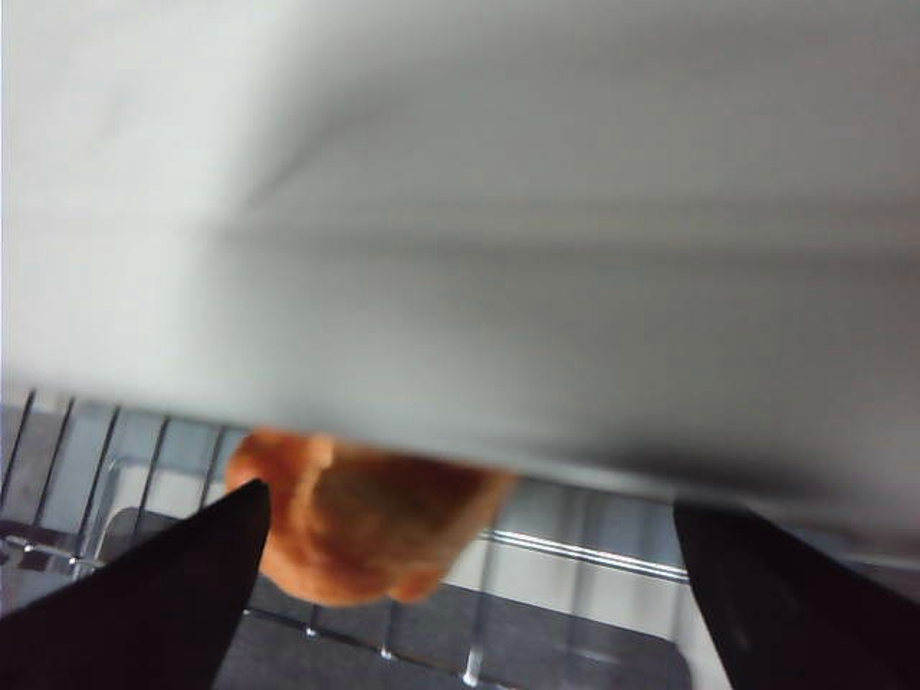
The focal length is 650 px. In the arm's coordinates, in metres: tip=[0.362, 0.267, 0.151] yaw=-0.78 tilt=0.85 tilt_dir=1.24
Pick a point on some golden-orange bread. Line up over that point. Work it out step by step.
Golden-orange bread: at (371, 523)
Where the gripper would land: (612, 542)
Offset right in the image ≈ -0.029 m
Offset up in the image ≈ -0.003 m
Image right, in the arm's axes = (cos(yaw), sin(yaw)) = (cos(-0.78), sin(-0.78)) = (0.711, -0.703)
Image up, in the arm's axes = (-sin(yaw), cos(yaw)) = (0.703, 0.711)
Move = offset right · image right + offset up · image up = -0.029 · (0.711, -0.703) + (-0.003) · (0.703, 0.711) = (-0.023, 0.018) m
Target = tip + move = (0.362, 0.267) + (-0.023, 0.018) = (0.339, 0.285) m
Distance to move = √((-0.023)² + 0.018²) = 0.029 m
Lined up already (within 0.02 m)? 0.029 ≥ 0.02, so no
